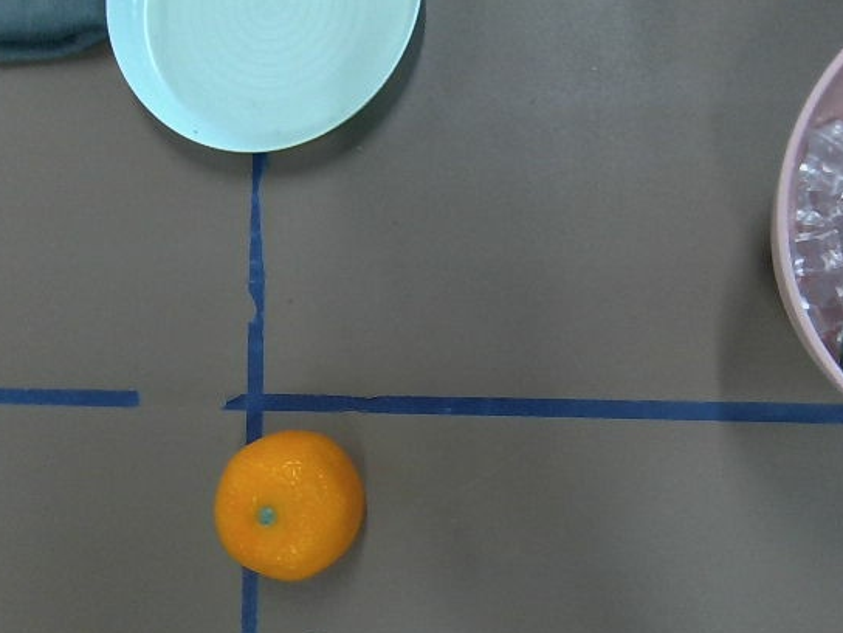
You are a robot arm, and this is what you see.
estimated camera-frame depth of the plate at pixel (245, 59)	41.5 cm.
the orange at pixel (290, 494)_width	7.5 cm.
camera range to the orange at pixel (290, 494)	34.9 cm.
